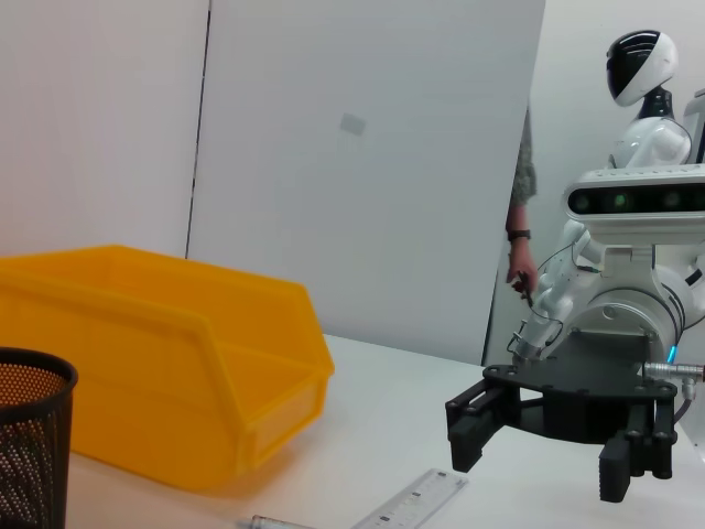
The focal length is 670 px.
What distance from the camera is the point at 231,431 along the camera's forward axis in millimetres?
394

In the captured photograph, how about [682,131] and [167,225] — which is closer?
[167,225]

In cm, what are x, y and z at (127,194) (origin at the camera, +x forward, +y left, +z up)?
(71.8, 23.2, 7.7)

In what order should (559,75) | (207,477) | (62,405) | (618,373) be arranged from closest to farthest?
1. (62,405)
2. (618,373)
3. (207,477)
4. (559,75)

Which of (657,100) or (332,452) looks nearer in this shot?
(332,452)

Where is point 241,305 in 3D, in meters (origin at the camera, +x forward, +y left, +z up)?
(0.525, 0.081, -0.030)

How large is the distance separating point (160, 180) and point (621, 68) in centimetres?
156.5

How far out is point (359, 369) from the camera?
2.345 feet

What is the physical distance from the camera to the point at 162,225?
805 millimetres

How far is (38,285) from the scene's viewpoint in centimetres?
43.2

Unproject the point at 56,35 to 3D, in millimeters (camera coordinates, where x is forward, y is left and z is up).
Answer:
(570, 242, 195)

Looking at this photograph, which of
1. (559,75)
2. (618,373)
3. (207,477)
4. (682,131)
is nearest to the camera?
(618,373)

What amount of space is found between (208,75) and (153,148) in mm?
140

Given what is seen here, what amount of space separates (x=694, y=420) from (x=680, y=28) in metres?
1.19

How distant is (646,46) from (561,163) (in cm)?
46.5

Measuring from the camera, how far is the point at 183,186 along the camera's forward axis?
0.84m

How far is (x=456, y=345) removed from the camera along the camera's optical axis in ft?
2.71

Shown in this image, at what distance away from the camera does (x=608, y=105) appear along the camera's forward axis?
2.17m

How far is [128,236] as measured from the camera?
2.413 ft

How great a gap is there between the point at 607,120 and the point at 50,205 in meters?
1.98

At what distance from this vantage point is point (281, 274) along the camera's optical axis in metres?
0.86

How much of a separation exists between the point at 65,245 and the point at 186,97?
26.4cm

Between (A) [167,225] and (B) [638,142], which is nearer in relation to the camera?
(A) [167,225]
